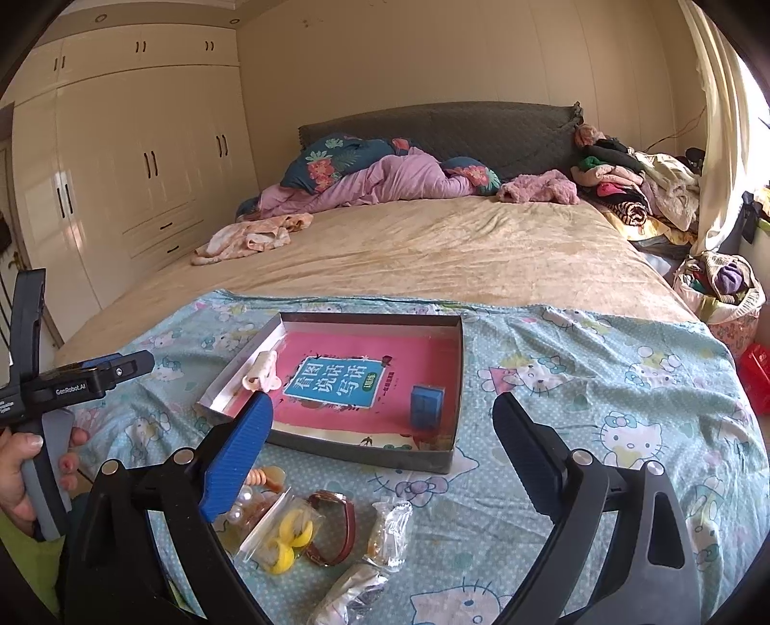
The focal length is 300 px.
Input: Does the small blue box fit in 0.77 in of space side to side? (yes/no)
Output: No
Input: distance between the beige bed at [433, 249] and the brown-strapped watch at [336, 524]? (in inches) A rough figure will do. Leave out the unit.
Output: 27
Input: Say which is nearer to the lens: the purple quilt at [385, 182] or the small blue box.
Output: small blue box
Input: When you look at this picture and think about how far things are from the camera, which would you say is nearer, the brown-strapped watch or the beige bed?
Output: brown-strapped watch
